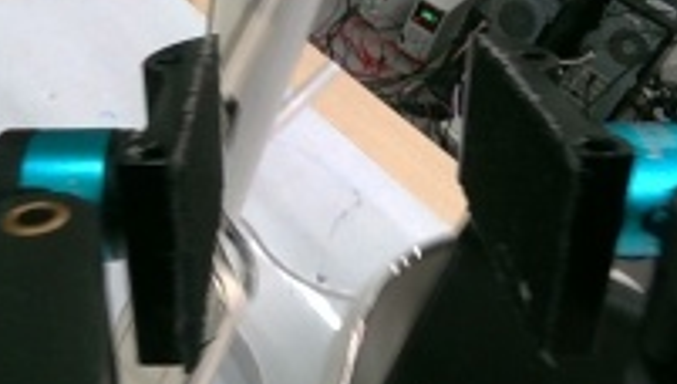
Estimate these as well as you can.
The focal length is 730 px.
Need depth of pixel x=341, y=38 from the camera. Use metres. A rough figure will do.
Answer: About 1.65 m.
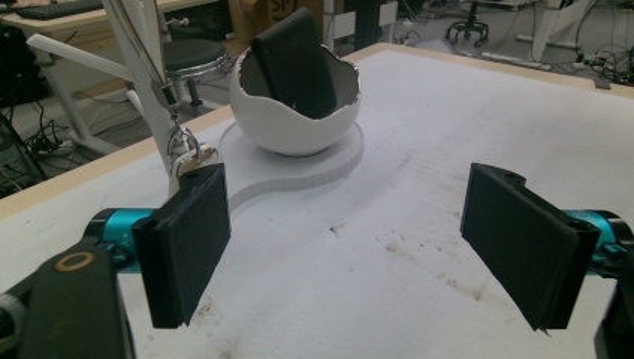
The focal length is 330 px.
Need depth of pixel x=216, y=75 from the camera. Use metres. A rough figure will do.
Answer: About 2.31 m.
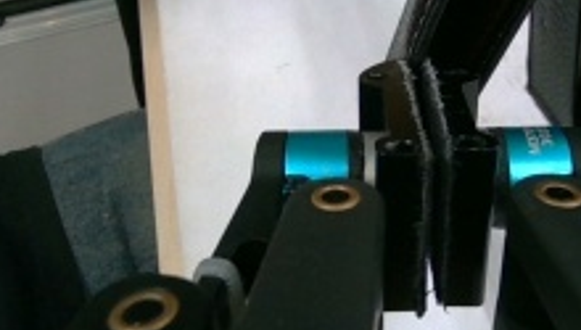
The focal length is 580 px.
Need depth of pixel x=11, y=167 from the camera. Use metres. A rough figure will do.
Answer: About 0.41 m.
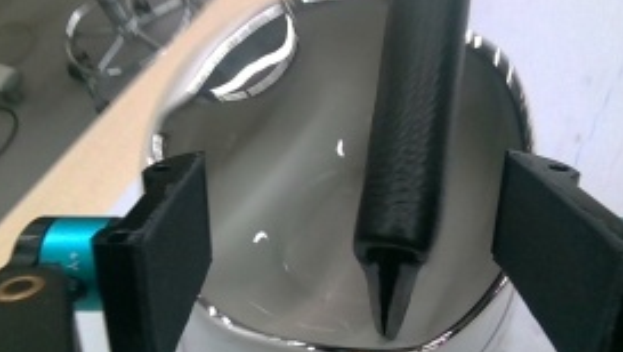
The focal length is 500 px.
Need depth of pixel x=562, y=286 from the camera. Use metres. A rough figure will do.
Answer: About 0.08 m.
